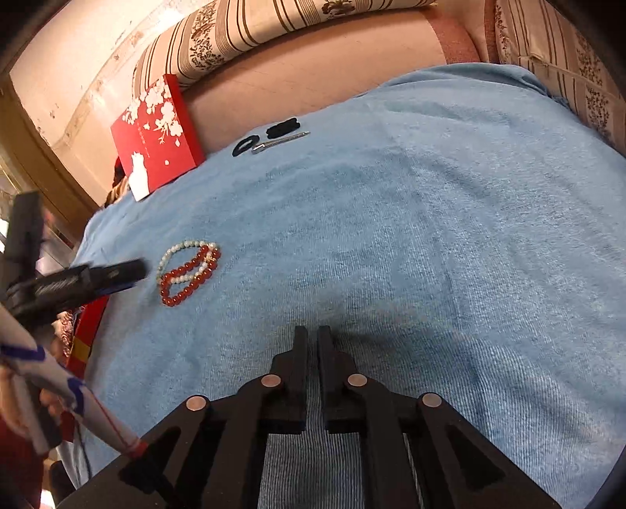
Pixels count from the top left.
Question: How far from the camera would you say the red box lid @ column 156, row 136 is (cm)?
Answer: 37.3 centimeters

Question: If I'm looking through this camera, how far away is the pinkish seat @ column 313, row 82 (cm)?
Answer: 35.5 centimeters

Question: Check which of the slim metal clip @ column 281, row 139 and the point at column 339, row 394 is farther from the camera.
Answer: the slim metal clip @ column 281, row 139

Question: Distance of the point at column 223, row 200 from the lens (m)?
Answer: 0.248 meters

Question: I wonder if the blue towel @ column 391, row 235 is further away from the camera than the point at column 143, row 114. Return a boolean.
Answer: false

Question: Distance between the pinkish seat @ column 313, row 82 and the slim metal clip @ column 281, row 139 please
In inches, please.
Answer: 7.9 inches

